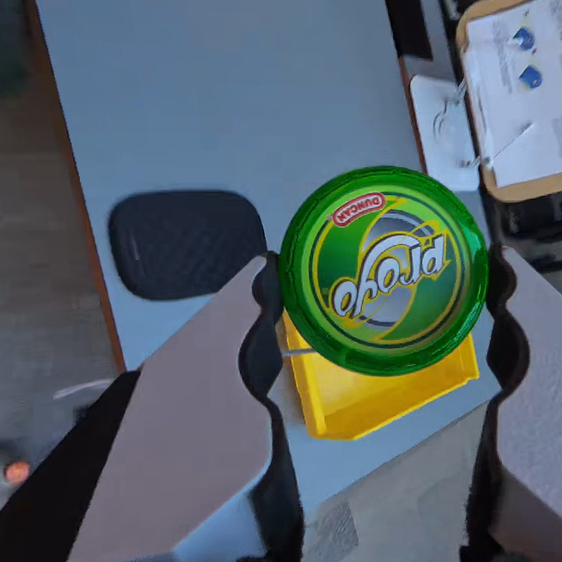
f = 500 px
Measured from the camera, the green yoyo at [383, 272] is 0.13 m away.
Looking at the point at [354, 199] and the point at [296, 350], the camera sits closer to the point at [354, 199].
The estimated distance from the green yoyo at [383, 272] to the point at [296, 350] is 0.53 m.
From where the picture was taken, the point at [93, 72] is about 0.63 m away.
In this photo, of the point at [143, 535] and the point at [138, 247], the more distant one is the point at [138, 247].
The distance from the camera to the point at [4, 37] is 0.69 m.
